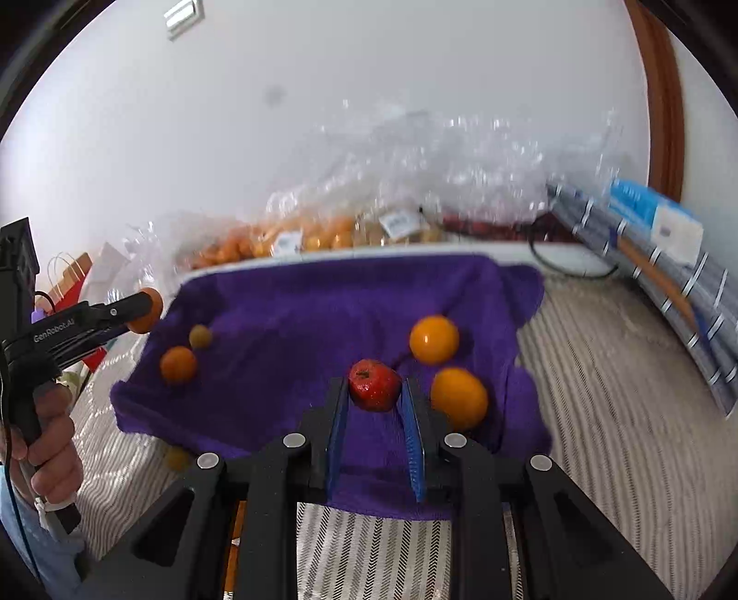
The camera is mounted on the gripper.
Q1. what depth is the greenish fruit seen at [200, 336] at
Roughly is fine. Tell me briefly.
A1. In camera coordinates, the greenish fruit seen at [200, 336] has a depth of 25 cm.

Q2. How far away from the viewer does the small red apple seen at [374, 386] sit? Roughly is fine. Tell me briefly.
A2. The depth of the small red apple seen at [374, 386] is 11 cm.

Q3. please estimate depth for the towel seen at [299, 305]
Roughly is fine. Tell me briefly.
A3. In camera coordinates, the towel seen at [299, 305] has a depth of 29 cm.

